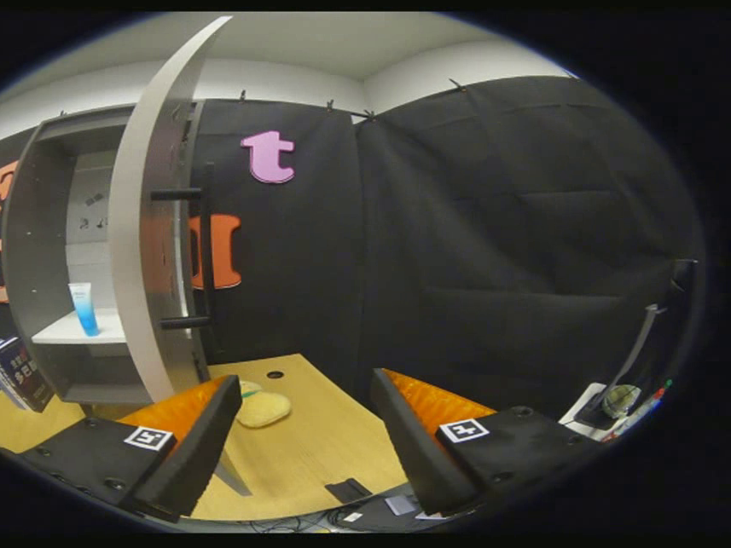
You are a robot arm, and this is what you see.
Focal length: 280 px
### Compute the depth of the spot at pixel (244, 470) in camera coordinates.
374 mm.

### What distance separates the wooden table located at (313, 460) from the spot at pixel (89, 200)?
990 mm.

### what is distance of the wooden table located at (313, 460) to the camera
457 mm.

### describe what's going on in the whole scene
a wide fisheye view shows two gripper fingers with orange inner parts over a light wood table. on the left there's a grey cabinet with its door open and a tube on the shelf, and a soft yellow item lies on the table. black cloth covers the walls, with a few colourful letter shapes on it.

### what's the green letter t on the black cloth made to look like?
the letter t on the cloth is actually pink or light purple, not green.

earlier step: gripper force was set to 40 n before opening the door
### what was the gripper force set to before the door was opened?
40 n

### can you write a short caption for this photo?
a gripper reaches out near an open cabinet in a room lined with dark fabric.

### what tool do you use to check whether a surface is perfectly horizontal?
a spirit level

